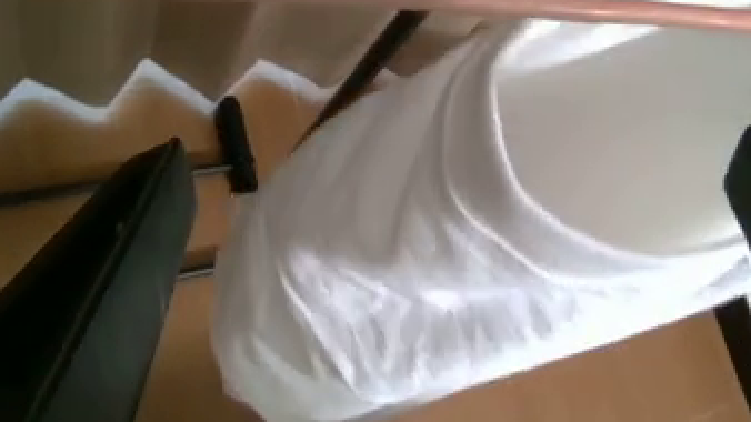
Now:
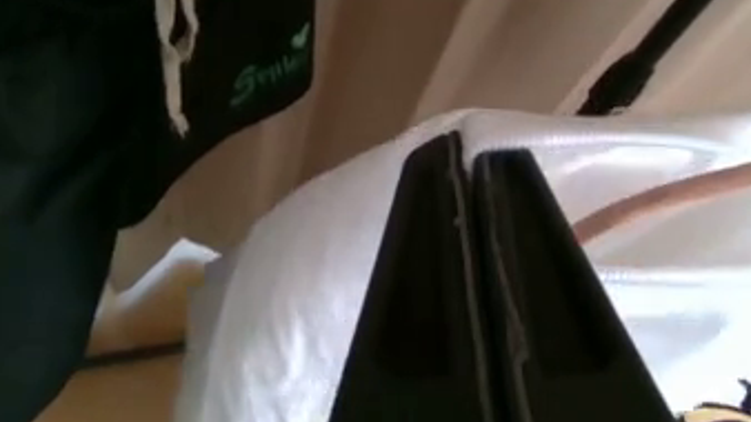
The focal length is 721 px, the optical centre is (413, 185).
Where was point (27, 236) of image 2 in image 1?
out of view
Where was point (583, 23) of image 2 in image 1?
out of view
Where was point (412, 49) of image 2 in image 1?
out of view
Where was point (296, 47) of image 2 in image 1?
out of view
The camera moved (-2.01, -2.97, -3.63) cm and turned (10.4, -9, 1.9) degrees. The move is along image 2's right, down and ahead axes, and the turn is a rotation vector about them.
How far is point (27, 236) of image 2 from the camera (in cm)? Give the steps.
In image 1: out of view, so can't triangulate
Depth by eye ≈ 35.2 cm
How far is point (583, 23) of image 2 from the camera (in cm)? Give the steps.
In image 1: out of view, so can't triangulate
Depth by eye ≈ 84.3 cm
